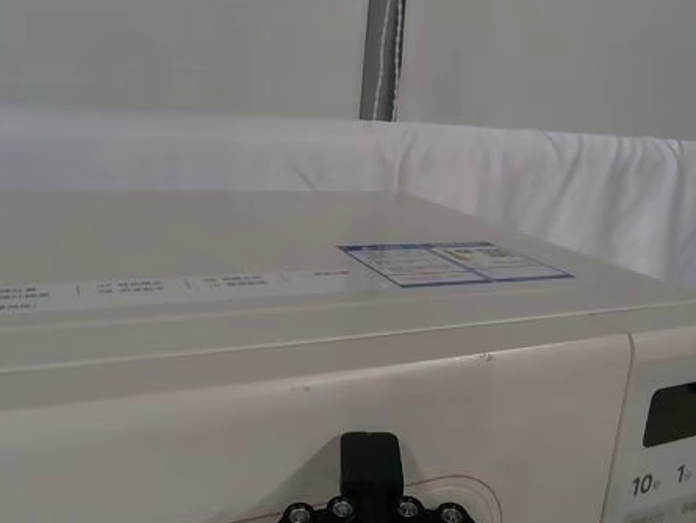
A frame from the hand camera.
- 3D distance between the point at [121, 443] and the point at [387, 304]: 4.1 inches
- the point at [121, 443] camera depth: 6.2 inches
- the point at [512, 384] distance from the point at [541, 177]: 19.3 inches
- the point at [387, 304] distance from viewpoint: 9.0 inches
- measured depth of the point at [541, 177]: 25.4 inches
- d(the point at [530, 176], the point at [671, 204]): 8.7 inches
